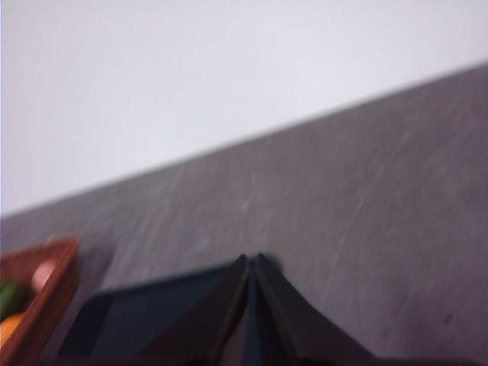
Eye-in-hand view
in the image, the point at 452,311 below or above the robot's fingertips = Below.
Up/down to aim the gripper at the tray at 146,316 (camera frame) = Down.
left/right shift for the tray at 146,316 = Left: 120 mm.
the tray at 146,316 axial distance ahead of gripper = 209 mm.
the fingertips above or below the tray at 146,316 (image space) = Above.
